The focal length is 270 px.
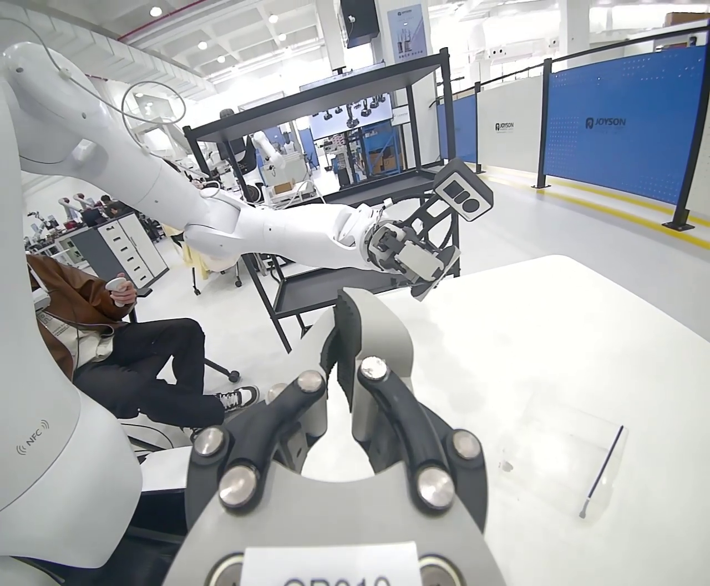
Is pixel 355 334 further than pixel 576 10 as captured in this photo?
No

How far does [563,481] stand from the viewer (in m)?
0.250

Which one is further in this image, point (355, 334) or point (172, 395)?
point (172, 395)

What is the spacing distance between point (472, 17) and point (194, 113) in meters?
4.310

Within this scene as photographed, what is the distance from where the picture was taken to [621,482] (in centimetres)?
23.0

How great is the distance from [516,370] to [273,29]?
5.115 meters

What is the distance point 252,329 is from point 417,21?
3.142m

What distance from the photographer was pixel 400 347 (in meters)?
0.091

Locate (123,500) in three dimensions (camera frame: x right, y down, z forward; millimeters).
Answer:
(-308, 304, 339)

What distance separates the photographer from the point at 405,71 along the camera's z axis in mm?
696

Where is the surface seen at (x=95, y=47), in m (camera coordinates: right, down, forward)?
(-2.628, -2.431, 2.495)

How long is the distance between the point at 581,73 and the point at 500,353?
226.5 cm

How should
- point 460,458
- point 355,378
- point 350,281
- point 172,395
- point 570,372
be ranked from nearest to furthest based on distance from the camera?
point 460,458 < point 355,378 < point 570,372 < point 172,395 < point 350,281

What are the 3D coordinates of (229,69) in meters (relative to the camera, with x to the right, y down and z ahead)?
(-1.865, -3.339, 4.113)

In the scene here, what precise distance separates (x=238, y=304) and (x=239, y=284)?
0.891 feet

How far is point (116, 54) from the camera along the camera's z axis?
2752 millimetres

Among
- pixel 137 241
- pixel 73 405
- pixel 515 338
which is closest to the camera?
pixel 73 405

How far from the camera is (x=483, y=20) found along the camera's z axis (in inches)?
133.31

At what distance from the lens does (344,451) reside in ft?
1.119

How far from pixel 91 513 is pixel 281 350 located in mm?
1016

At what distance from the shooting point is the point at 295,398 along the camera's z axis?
0.256 feet

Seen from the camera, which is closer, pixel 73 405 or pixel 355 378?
pixel 355 378

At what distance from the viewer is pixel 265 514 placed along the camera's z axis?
53 mm
